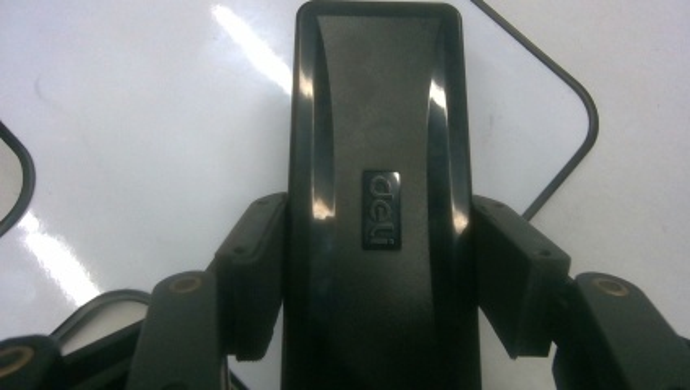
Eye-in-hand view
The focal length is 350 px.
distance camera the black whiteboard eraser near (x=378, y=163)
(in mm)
86
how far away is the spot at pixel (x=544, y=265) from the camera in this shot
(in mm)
65
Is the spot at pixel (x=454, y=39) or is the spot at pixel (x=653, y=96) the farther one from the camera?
spot at pixel (x=653, y=96)
